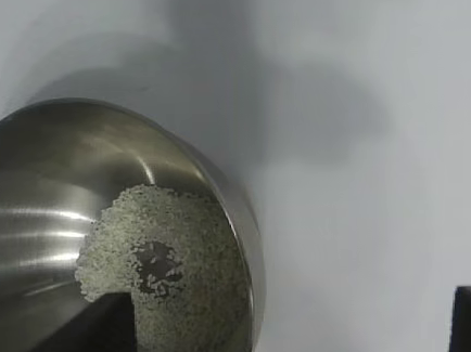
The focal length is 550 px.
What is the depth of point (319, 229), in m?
0.334
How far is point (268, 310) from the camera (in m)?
0.345
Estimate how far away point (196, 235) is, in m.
0.354
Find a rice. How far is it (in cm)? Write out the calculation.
Pixel: (162, 246)
Endpoints: (103, 210), (238, 323)
Apparent size = sqrt((238 - 103)**2 + (323 - 210)**2) = 176 px
Real size ~ 11.7 cm
Distance from the camera = focal length * real size / apparent size = 550 * 11.7 / 176 = 36.6 cm
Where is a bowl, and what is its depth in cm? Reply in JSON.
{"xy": [32, 186], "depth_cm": 33.3}
